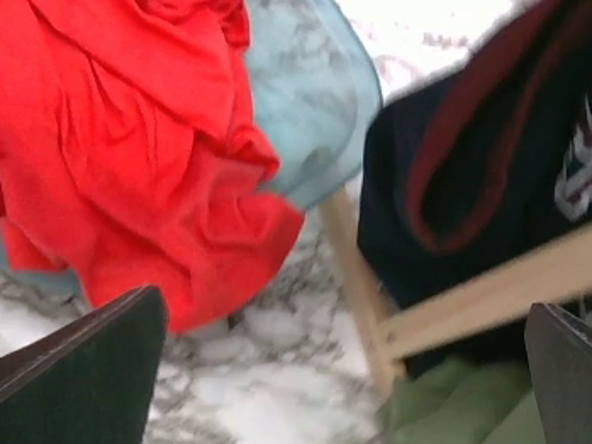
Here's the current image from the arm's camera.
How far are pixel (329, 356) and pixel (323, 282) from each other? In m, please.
About 0.049 meters, straight-line.
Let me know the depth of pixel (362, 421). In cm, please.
41.4 centimeters from the camera.
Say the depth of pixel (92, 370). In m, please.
0.119 meters, roughly.
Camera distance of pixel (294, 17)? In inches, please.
I'd estimate 20.1 inches.
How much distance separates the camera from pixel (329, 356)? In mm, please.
It's roughly 422 millimeters from the lens.
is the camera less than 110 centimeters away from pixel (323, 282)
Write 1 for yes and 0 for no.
1
